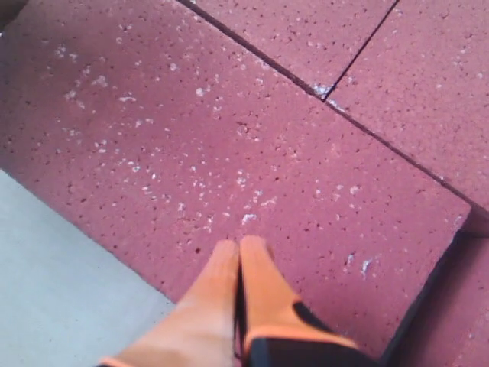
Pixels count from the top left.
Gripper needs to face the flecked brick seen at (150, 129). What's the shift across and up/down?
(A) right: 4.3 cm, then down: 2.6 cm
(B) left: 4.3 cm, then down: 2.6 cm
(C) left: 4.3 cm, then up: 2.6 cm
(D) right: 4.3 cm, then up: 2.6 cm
C
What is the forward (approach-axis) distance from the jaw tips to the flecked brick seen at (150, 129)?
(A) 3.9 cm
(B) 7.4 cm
B
